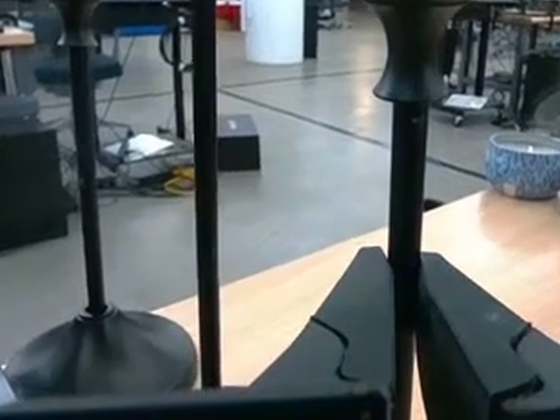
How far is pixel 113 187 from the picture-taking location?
366.6cm

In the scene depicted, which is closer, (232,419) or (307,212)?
(232,419)

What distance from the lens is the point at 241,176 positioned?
3.623 meters

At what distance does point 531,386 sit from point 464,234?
303 millimetres

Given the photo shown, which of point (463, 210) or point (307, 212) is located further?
point (307, 212)

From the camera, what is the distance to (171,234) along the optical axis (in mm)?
3118

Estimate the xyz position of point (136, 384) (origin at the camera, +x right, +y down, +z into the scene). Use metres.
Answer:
(-0.048, 0.059, 0.211)

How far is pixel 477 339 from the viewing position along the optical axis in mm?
71

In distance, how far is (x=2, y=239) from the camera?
3.032 meters

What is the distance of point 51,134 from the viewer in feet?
9.911

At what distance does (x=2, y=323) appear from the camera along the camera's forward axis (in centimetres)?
244.2

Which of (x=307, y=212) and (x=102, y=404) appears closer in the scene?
(x=102, y=404)

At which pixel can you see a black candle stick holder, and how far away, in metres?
(406, 60), 0.092 metres

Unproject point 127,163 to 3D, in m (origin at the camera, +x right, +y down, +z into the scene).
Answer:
(-0.892, -0.281, 3.638)

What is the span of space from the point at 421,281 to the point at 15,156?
314.0 centimetres

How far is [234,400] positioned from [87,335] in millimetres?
194

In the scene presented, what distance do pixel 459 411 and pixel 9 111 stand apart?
3.443 m

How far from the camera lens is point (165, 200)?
3.529 m
